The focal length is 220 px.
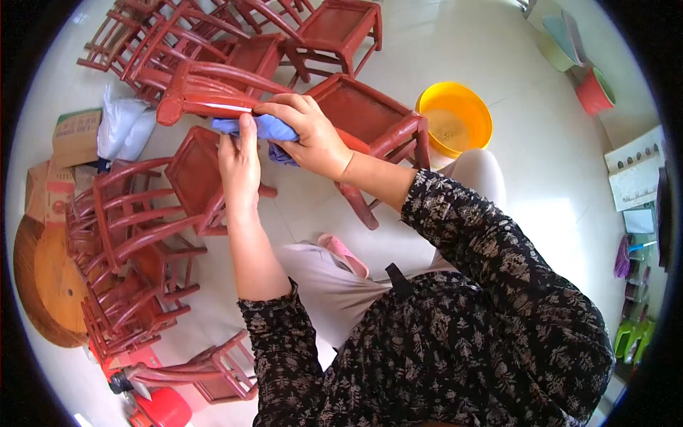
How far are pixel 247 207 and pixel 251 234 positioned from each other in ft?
0.119

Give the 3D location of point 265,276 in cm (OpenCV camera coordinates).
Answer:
(-10.2, 8.4, 28.3)

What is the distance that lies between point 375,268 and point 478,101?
741 millimetres

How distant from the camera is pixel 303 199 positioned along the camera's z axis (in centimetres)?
91.8

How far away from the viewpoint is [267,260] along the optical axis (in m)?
0.288

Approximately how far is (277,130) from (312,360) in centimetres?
31.6

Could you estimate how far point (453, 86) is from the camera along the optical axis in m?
0.545

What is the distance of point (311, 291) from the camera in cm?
40.6

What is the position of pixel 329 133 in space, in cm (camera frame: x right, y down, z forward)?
(-1.4, -10.5, 26.8)

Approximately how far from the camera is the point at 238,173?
0.239 m

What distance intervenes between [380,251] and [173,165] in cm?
94.3

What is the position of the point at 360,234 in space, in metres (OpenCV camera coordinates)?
(0.084, 0.078, 0.878)

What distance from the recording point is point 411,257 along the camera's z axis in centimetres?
82.0

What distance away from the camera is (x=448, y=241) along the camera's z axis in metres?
0.271

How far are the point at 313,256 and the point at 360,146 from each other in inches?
10.38

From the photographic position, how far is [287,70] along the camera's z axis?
0.845 meters

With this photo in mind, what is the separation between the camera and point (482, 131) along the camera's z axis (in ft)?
2.039
